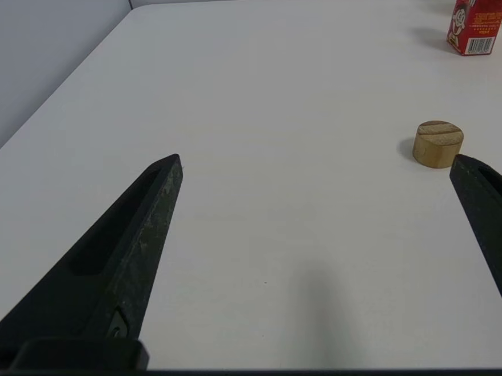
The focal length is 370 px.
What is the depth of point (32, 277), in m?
0.21
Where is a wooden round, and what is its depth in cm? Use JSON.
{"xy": [438, 144], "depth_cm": 25.2}
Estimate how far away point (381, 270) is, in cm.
20.4
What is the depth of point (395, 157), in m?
0.28
